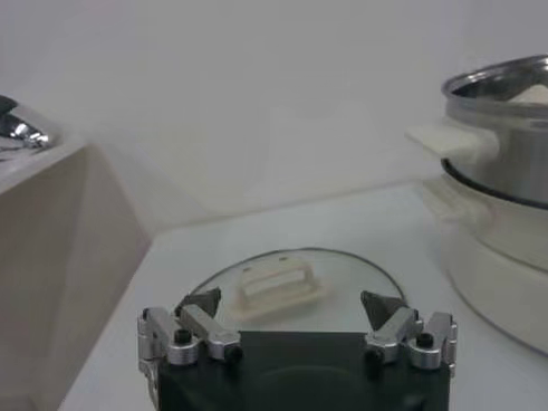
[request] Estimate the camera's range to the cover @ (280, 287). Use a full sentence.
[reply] In this image, the depth of the cover @ (280, 287) is roughly 41.6 centimetres.
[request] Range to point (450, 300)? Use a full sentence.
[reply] Point (450, 300) has a depth from the camera of 39.8 centimetres.
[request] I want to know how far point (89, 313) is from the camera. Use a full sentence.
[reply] From the lens, point (89, 313) is about 79.6 centimetres away.
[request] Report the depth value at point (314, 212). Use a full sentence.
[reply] Point (314, 212) has a depth from the camera of 64.8 centimetres.
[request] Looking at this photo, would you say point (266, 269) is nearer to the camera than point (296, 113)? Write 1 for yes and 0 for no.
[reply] 1
